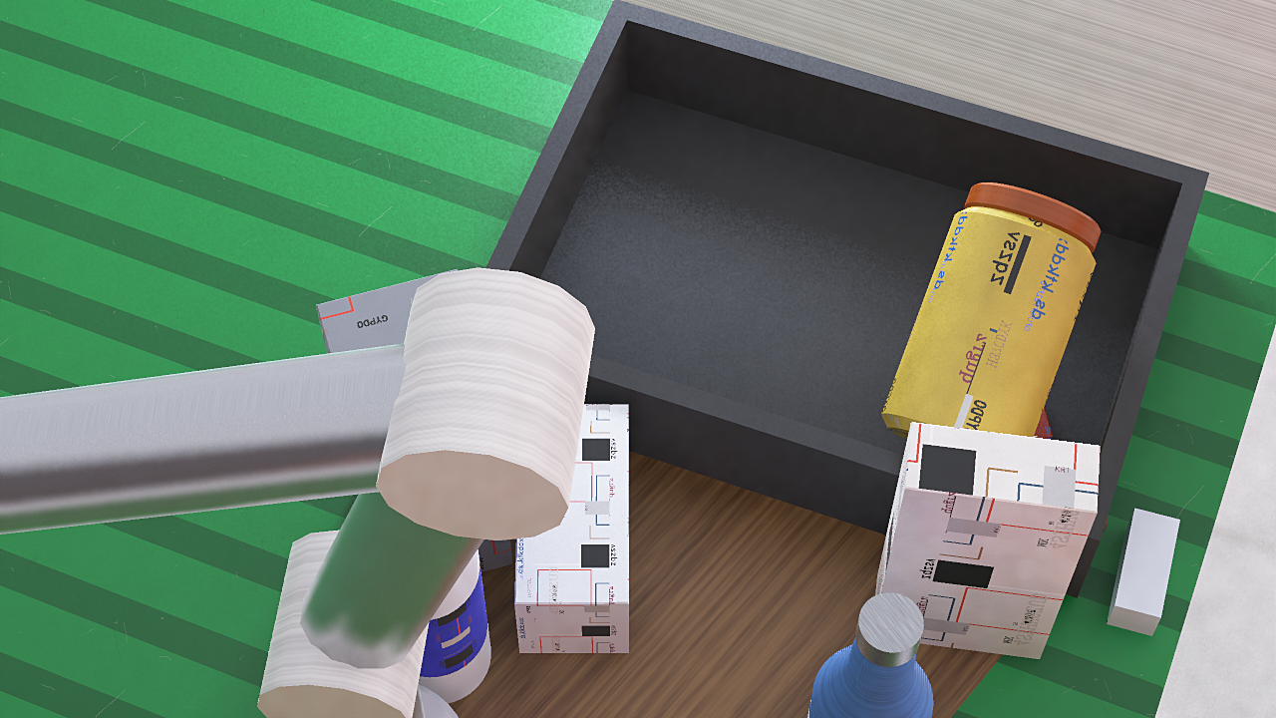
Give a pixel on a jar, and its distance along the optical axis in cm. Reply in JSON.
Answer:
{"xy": [995, 314], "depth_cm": 126.0}

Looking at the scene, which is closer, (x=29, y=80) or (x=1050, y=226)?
(x=1050, y=226)

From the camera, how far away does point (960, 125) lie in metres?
1.403

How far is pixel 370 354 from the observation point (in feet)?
2.886

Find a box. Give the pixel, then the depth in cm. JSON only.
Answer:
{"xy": [988, 535], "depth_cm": 117.6}

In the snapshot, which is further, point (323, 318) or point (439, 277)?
point (323, 318)

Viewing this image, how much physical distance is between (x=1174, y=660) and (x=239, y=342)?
3.387 feet

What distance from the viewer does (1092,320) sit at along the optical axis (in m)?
1.409

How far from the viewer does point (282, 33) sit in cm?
152.3

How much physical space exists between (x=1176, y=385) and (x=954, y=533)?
0.276 m

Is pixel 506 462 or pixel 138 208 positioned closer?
pixel 506 462

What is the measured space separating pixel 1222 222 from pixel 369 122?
547 mm

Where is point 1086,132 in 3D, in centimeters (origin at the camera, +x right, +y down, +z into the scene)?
(33.5, -17.0, 172.2)

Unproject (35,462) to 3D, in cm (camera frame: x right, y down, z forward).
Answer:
(-23.7, 4.1, 90.7)

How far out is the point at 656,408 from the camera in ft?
4.295

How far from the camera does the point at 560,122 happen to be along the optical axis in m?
1.394

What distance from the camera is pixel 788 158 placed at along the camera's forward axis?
4.821 ft

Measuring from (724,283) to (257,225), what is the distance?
295 millimetres

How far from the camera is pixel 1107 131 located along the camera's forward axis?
67.40 inches
